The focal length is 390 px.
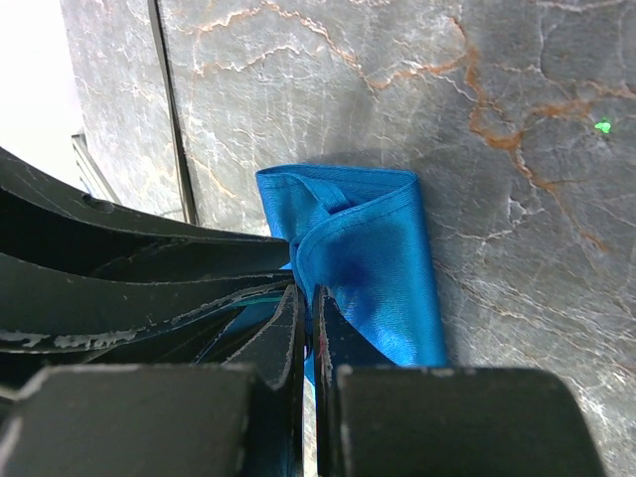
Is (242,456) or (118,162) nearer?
(242,456)

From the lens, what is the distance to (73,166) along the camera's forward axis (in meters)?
0.623

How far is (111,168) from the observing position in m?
0.456

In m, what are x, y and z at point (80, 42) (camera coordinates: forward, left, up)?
(0.394, 0.241, 0.202)

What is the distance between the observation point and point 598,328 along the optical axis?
0.345 feet

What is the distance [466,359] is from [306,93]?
0.123m

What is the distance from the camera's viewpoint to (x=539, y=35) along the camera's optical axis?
0.310ft

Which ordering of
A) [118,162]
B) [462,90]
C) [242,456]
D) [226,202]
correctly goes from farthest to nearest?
[118,162]
[226,202]
[462,90]
[242,456]

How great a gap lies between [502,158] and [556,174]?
15 mm

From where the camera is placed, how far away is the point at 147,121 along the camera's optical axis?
12.54 inches

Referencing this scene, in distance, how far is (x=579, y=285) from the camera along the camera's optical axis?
106mm

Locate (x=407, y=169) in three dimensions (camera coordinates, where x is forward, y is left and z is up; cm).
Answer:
(13.7, -3.2, 2.5)

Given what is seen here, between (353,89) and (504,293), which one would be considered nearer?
(504,293)

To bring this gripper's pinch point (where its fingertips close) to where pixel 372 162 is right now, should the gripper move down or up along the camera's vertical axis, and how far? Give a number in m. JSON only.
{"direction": "up", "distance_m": 0.050}

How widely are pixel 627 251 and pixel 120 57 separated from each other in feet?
1.190

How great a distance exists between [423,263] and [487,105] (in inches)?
2.14

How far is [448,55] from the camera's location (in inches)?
4.45

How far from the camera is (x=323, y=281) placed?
0.466 feet

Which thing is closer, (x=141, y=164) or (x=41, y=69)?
(x=141, y=164)

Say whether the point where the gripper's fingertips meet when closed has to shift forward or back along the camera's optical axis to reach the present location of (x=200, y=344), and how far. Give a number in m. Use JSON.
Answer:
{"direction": "back", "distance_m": 0.025}

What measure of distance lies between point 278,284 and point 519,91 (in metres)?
0.097

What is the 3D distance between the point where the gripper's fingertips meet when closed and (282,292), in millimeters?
12

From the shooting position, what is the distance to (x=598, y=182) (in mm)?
95

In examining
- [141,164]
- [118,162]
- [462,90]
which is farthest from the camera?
[118,162]

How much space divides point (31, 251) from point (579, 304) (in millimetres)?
155

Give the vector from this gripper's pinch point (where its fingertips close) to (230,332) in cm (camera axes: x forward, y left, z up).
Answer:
(-1.7, 2.7, -1.1)

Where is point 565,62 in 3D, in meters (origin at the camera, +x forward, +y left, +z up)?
(0.092, -0.060, 0.043)
